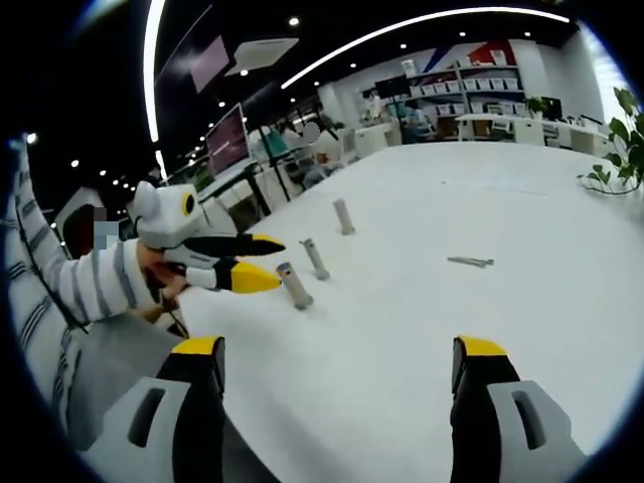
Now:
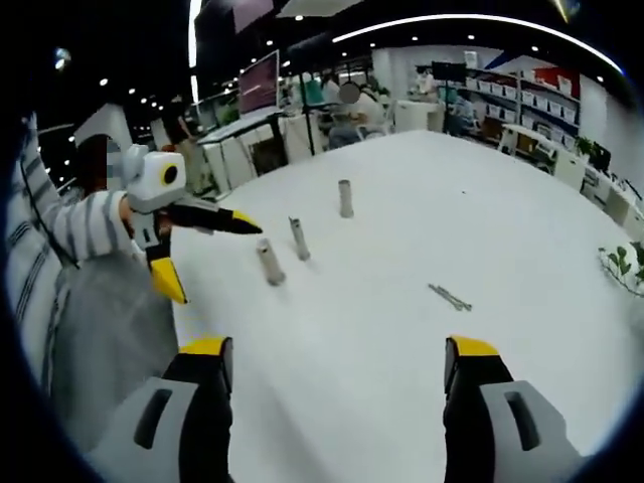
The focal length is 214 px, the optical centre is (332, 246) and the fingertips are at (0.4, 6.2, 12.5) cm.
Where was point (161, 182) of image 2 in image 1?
[183, 212]
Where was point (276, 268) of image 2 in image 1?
[302, 291]
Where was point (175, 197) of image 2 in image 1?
[194, 229]
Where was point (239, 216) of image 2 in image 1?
[260, 237]
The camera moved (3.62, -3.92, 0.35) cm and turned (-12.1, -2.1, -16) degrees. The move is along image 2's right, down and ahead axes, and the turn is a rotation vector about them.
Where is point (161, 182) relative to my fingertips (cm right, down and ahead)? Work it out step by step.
Same point in image 1: (183, 212)
Lens distortion: too large to triangulate
Depth by eye ≈ 17.1 cm
Right of the camera ≈ -18.8 cm
Down from the camera ≈ -7.0 cm
From the fingertips = (right, down, depth) − fingertips = (-18.8, -7.0, 17.1) − (0.4, 6.2, 12.5) = (-19.2, -13.2, 4.6) cm
Is that point where the fingertips would close? no
